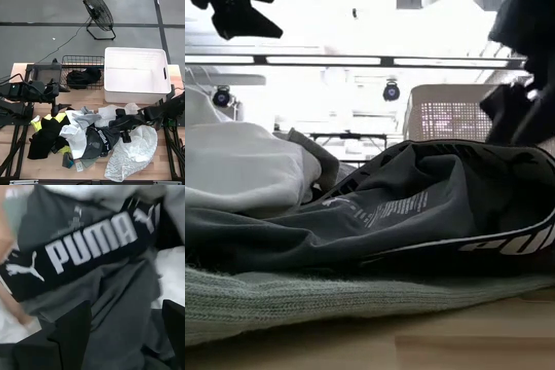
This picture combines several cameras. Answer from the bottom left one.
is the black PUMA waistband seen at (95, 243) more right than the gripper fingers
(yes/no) No
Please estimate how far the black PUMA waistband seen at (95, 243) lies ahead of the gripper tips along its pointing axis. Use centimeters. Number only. 6.4
